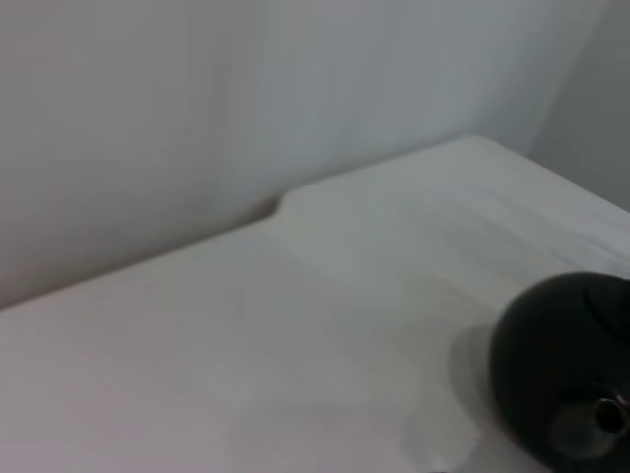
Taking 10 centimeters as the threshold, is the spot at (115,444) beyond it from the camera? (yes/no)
yes
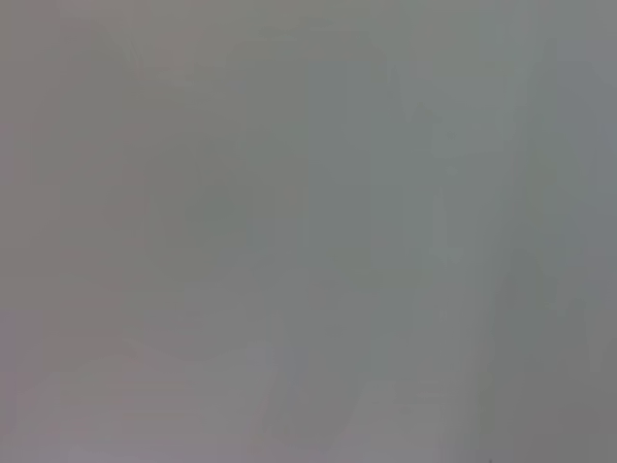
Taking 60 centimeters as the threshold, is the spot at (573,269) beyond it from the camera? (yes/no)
no
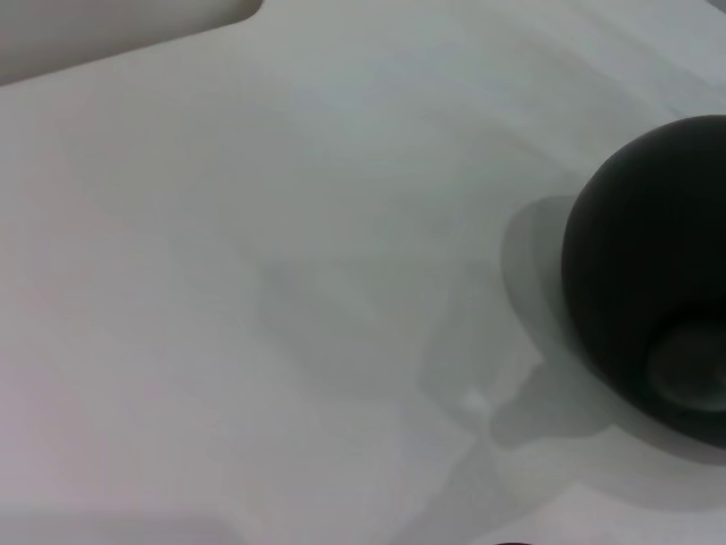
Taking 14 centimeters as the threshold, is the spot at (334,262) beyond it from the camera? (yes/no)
yes
